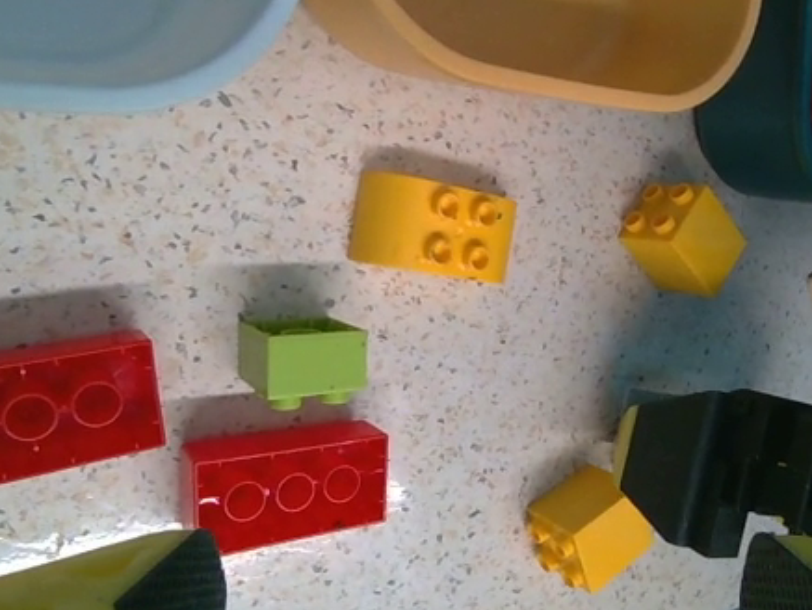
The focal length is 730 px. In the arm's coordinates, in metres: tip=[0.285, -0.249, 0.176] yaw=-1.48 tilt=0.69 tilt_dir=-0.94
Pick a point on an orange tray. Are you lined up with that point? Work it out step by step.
Orange tray: pixel (528, 28)
Spot straight below the gripper: (184, 355)
Offset right in the picture ≈ 0.130 m
Offset up in the picture ≈ 0.115 m
Picture right, in the arm's axes = (cos(yaw), sin(yaw)) = (cos(-1.48), sin(-1.48)) = (0.091, -0.996)
Picture up, in the arm's axes = (-sin(yaw), cos(yaw)) = (0.996, 0.091)
Move = offset right * picture right + offset up * picture up = 0.130 * (0.091, -0.996) + 0.115 * (0.996, 0.091) = (0.126, -0.119) m
Goal = tip + move = (0.285, -0.249) + (0.126, -0.119) = (0.411, -0.368) m
Length of the move = sqrt(0.126^2 + (-0.119)^2) = 0.173 m
Lined up (within 0.02 m)? 0.173 >= 0.02, so no
